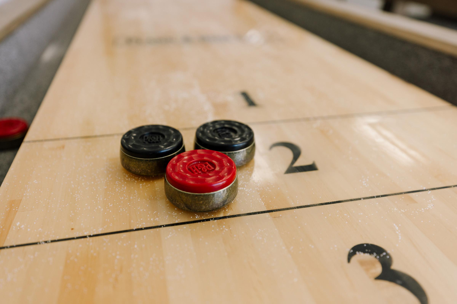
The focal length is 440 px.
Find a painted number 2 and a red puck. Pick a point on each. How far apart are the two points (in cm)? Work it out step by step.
Painted number 2: pixel (295, 158), depth: about 41.7 cm
Red puck: pixel (200, 172), depth: about 34.3 cm
Difference across the image: about 8.6 cm
Depth difference = 41.7 - 34.3 = 7.4 cm
Straight-line distance = sqrt(difference across the image^2 + depth difference^2) = sqrt(8.6^2 + 7.4^2) = 11.3 cm
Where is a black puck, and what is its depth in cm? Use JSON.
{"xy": [150, 149], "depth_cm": 36.8}
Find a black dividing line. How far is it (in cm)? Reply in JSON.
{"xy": [288, 120], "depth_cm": 48.9}
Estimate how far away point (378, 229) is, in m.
0.335
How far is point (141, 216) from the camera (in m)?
0.342
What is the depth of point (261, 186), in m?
0.377
